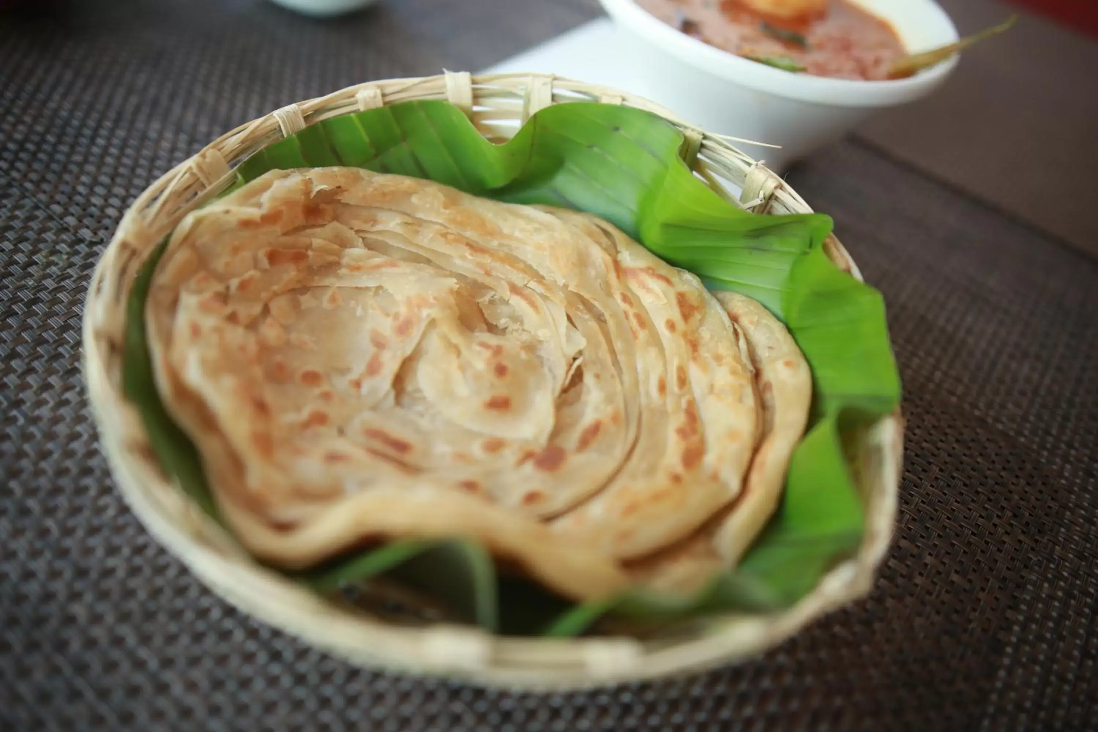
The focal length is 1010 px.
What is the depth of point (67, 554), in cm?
28.8
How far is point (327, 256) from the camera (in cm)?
33.0
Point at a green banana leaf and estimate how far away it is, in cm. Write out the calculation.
Position in the image: (678, 233)
Edge pixels: (238, 183), (881, 414)
Apparent span = sqrt((881 - 238)^2 + (414 - 183)^2) = 683 px
Physical span: about 22.8 cm
Distance = focal length * physical span / apparent span = 1010 * 22.8 / 683 = 33.7 cm
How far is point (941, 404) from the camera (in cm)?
39.9
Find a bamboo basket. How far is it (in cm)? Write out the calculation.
Position in the image: (374, 632)
Edge pixels: (94, 276), (863, 594)
Apparent span = sqrt((863 - 94)^2 + (594 - 276)^2) = 832 px
Physical span: about 20.6 cm
Distance = focal length * physical span / apparent span = 1010 * 20.6 / 832 = 25.0 cm
